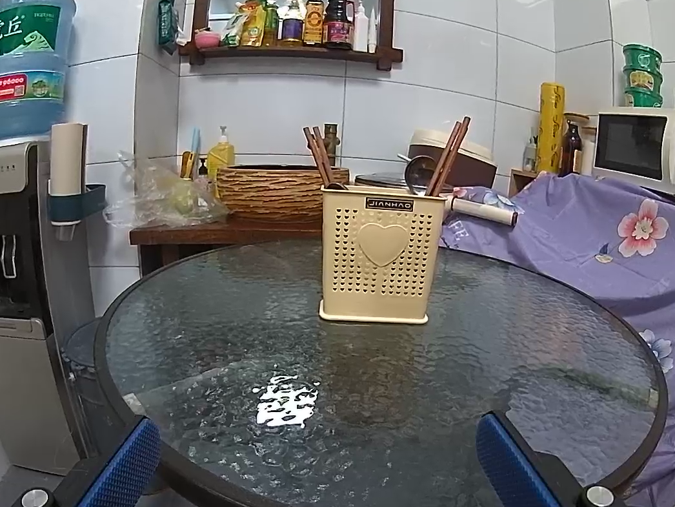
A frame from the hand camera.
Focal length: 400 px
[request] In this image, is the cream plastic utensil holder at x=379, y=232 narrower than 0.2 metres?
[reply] Yes
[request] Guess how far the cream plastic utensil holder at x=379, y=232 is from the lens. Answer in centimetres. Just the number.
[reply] 43
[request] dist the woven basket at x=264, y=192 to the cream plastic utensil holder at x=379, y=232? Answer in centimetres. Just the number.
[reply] 61
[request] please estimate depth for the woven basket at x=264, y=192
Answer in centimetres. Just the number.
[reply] 97
